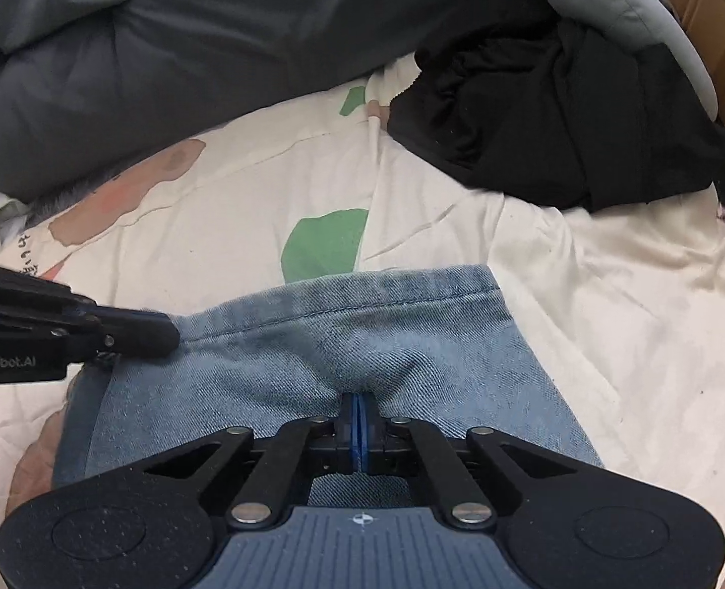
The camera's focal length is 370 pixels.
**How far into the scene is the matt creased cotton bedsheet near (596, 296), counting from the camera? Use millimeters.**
~198 mm

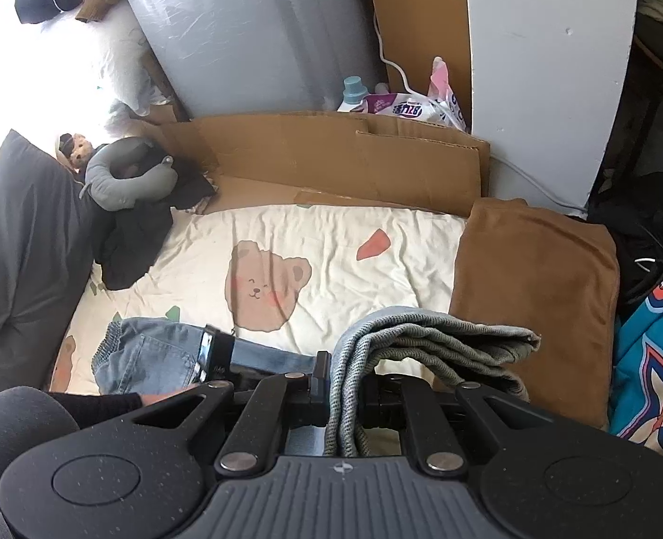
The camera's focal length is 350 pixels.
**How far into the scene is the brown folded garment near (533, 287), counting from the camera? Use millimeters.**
~459 mm

